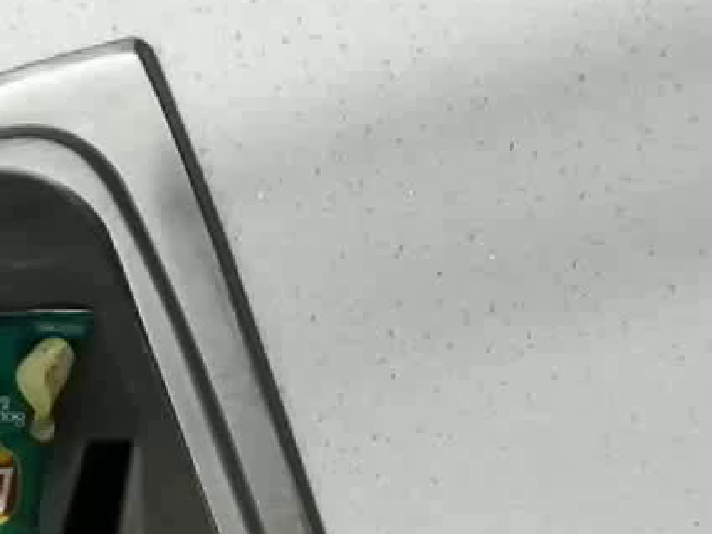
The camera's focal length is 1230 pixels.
Where along the depth axis is the point at [229, 531], counting from the camera (cm)? Leave out the unit.
60

How much distance separates the camera from the point at [289, 291] (cm)? Leave out the unit.
56

Quick sanity check: the point at [173, 160] more than 40 centimetres out from the camera?
Yes

what depth is the point at [395, 98] at
Use cm. Leave out the unit.
53

How distant is the point at [632, 98] from the point at [395, 98] (cm)? Leave out the unit.
10

Please report the distance between the lens and the point at [632, 98]. Use cm. Leave out the unit.
54

For this image, determine the depth of the point at [465, 111]. Use cm. Leave out the unit.
54

